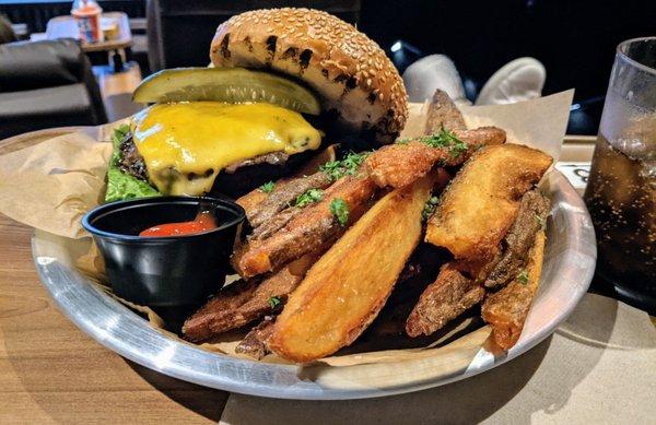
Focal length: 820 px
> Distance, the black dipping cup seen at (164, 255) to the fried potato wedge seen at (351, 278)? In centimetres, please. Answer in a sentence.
The real-world distance between the black dipping cup seen at (164, 255) and the fried potato wedge seen at (351, 278) is approximately 8.8 centimetres.
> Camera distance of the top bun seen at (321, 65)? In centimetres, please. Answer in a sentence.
Relative to the camera, the top bun seen at (321, 65) sits at a depth of 44.1 centimetres.
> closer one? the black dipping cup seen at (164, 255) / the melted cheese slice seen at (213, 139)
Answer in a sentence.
Between the black dipping cup seen at (164, 255) and the melted cheese slice seen at (213, 139), the lens is nearest to the black dipping cup.
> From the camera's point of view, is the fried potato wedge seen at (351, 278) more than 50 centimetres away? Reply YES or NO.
NO
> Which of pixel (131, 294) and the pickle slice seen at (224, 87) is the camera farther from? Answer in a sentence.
From the camera's viewpoint, the farther of pixel (131, 294) and the pickle slice seen at (224, 87) is the pickle slice seen at (224, 87).
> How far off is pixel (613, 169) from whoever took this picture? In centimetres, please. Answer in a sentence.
Pixel (613, 169) has a depth from the camera of 39.4 centimetres.
